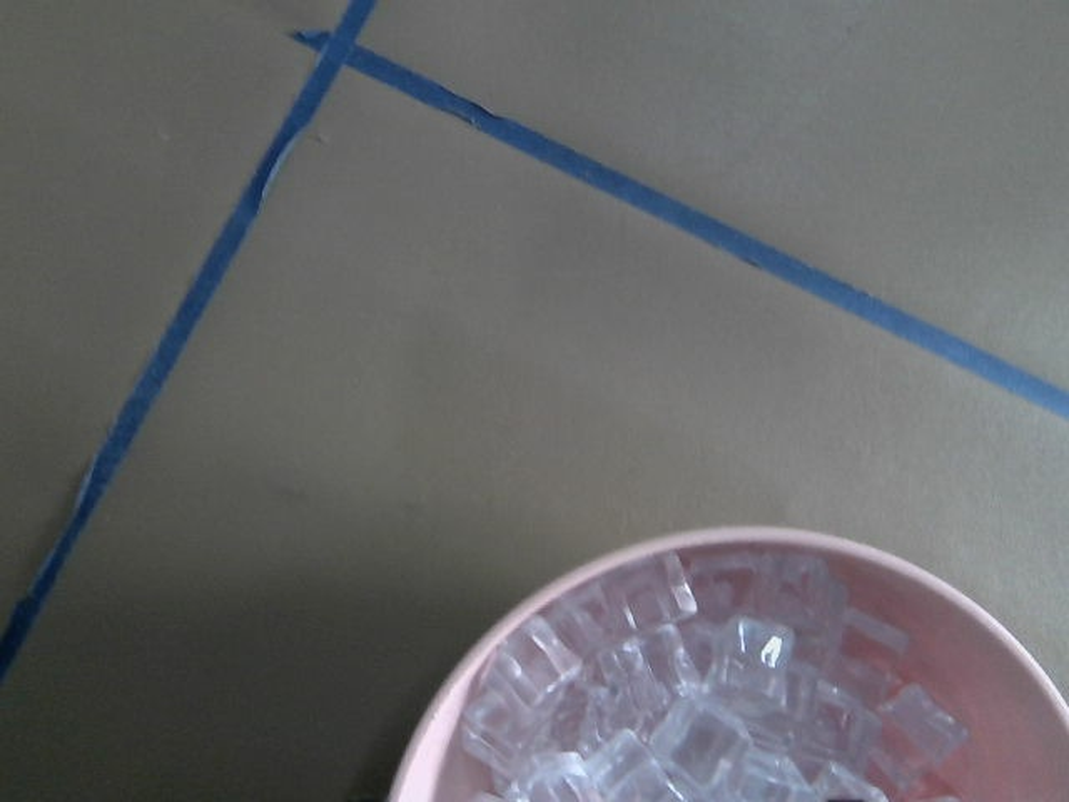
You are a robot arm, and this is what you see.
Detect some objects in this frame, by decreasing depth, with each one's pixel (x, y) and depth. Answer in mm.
blue tape: [334, 47], 320 mm
blue tape: [937, 341], 316 mm
clear plastic cube: [919, 734], 257 mm
clear plastic cube: [841, 729], 255 mm
clear plastic cube: [496, 729], 251 mm
clear plastic cube: [724, 587], 251 mm
clear plastic cube: [585, 620], 251 mm
clear plastic cube: [648, 593], 249 mm
clear plastic cube: [533, 660], 246 mm
clear plastic cube: [752, 664], 244 mm
clear plastic cube: [699, 742], 243 mm
pink bowl: [1018, 747], 233 mm

